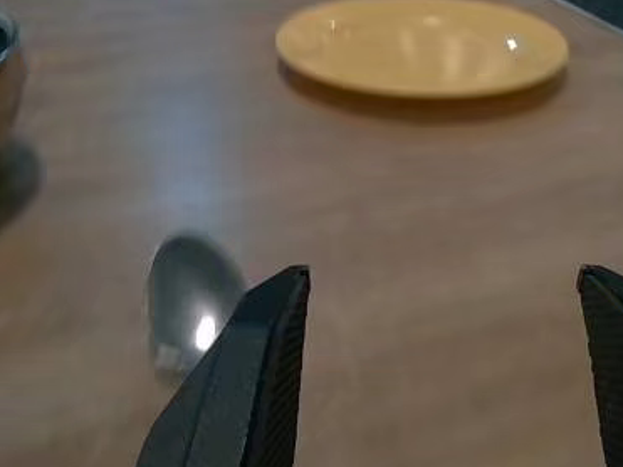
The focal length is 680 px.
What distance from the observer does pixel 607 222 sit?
296 mm

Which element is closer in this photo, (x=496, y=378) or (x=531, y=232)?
(x=496, y=378)

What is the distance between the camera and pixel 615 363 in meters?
0.089

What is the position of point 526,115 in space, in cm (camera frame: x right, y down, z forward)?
(12.7, -7.0, 39.3)

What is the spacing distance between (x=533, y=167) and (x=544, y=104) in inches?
3.20

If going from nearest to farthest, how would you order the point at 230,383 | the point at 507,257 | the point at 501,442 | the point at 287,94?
1. the point at 230,383
2. the point at 501,442
3. the point at 507,257
4. the point at 287,94

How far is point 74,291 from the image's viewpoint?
266 mm

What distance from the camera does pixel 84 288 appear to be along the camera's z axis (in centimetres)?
26.7

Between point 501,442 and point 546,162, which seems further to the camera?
point 546,162

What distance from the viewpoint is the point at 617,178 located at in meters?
0.329

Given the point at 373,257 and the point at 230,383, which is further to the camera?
the point at 373,257

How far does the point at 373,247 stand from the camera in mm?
286

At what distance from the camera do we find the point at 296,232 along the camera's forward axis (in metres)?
0.297

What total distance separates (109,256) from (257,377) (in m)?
0.220

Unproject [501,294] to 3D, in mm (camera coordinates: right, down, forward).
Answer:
(72, 23, 257)

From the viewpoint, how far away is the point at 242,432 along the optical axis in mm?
72

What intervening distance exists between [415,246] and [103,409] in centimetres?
13.6

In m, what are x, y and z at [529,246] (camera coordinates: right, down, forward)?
(0.092, 0.005, 0.283)

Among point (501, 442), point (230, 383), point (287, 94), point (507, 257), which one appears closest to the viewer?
point (230, 383)

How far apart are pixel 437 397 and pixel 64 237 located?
171 millimetres

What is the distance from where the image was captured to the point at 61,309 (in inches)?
10.18

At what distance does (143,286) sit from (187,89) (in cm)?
20.1
